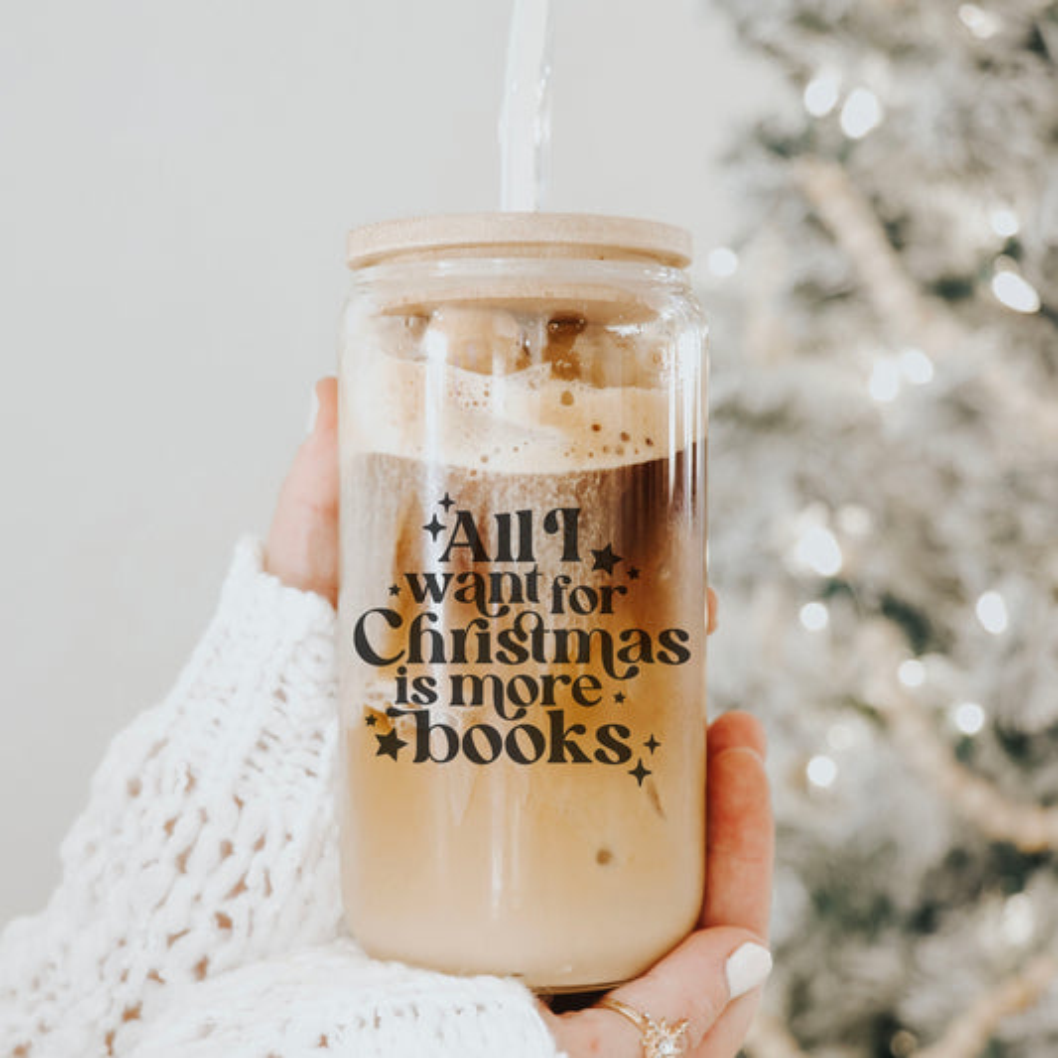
> Looking at this picture, how long is the gold ring?
1. 6 centimeters
2. 2 centimeters
3. 3 centimeters
2.
> What does the bamboo lid measure lengthwise?
1. 6 centimeters
2. 4 centimeters
3. 1 centimeter
4. 2 centimeters
1.
